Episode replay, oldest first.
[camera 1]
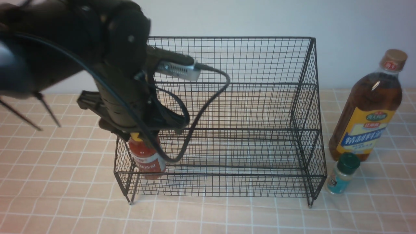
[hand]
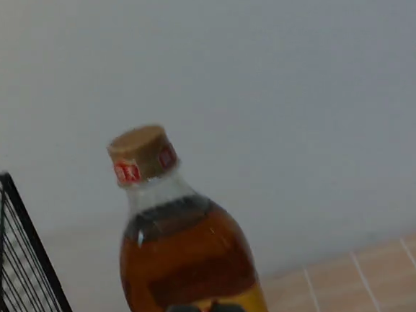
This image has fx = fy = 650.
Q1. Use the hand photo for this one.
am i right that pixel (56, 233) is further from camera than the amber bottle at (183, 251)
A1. yes

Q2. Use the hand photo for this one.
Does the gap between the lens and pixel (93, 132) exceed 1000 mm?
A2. no

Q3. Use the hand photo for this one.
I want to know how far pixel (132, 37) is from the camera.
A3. About 553 mm from the camera.

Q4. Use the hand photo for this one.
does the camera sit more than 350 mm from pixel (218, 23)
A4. yes

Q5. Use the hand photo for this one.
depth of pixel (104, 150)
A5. Roughly 594 mm.

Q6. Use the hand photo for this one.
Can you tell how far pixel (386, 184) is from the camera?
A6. Somewhere near 633 mm.

